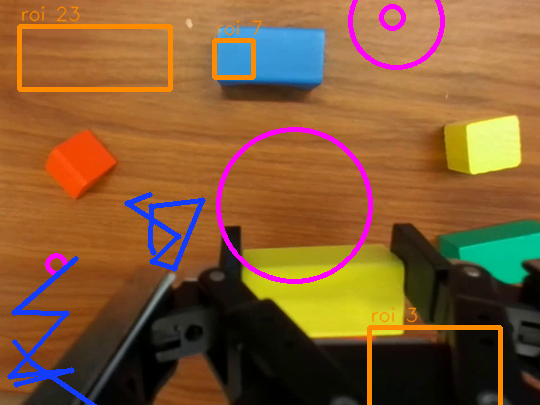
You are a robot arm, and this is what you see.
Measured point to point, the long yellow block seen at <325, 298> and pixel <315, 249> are 2.4 cm apart.
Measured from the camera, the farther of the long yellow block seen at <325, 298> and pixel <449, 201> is pixel <449, 201>.
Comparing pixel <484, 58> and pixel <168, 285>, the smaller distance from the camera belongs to pixel <168, 285>.
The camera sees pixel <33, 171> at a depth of 27.0 cm.
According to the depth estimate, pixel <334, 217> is 27.6 cm from the camera.
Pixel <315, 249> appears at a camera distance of 17.0 cm.
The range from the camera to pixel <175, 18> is 25.3 cm.
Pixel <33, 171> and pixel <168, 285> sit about 20.7 cm from each other.
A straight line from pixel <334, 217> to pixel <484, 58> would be 13.2 cm long.
